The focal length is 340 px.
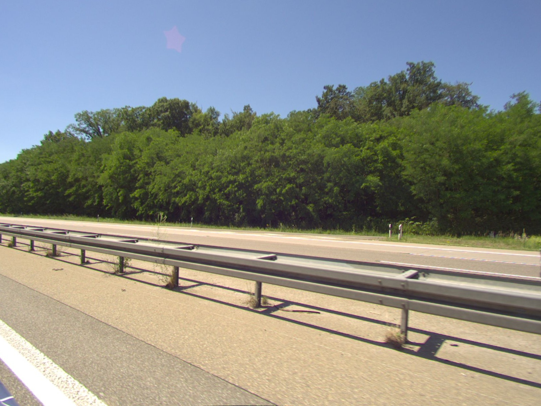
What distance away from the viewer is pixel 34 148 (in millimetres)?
72109

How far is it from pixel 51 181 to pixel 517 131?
72.7 meters

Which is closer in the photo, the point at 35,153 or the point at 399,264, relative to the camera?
the point at 399,264

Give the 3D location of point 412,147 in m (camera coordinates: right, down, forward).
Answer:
(14.27, -5.48, 35.33)

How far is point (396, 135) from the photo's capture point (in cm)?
4138

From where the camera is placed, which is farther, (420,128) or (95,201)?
(95,201)

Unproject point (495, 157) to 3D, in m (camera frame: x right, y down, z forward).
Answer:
(21.73, -4.33, 34.34)

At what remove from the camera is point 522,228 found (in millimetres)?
35643

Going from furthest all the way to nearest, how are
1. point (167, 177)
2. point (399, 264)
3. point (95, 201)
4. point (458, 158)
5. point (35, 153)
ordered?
point (35, 153), point (95, 201), point (167, 177), point (458, 158), point (399, 264)

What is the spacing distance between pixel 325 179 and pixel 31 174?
66.2 metres

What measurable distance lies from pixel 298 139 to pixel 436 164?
46.1 feet

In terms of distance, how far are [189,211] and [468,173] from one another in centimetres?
3549

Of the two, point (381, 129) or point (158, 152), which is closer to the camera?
point (381, 129)

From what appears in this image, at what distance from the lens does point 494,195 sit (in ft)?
111

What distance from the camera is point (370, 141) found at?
39371 mm

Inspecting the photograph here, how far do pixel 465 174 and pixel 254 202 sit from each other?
2201 cm

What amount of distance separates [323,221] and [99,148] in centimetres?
4121

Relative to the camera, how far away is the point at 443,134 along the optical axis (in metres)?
33.5

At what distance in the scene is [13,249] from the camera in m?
11.4

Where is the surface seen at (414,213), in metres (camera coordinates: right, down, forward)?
(15.06, 1.11, 36.79)

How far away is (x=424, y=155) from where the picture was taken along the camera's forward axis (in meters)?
34.5

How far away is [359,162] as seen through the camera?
37752 millimetres

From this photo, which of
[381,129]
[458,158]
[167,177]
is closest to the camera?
[458,158]
